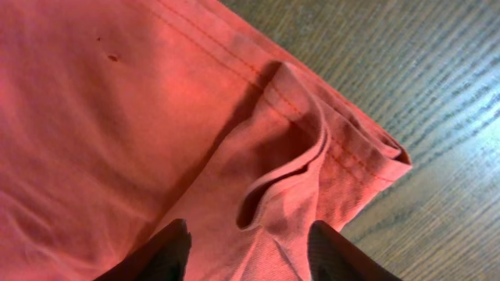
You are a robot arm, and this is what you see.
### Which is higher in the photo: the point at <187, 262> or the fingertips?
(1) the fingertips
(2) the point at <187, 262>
1

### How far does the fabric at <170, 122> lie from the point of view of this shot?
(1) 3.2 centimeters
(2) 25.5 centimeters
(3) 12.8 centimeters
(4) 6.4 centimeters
3

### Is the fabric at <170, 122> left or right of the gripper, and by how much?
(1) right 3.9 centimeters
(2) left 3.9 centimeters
2

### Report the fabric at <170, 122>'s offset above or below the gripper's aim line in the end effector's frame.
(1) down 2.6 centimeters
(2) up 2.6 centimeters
2

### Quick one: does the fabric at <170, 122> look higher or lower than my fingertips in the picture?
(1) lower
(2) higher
2

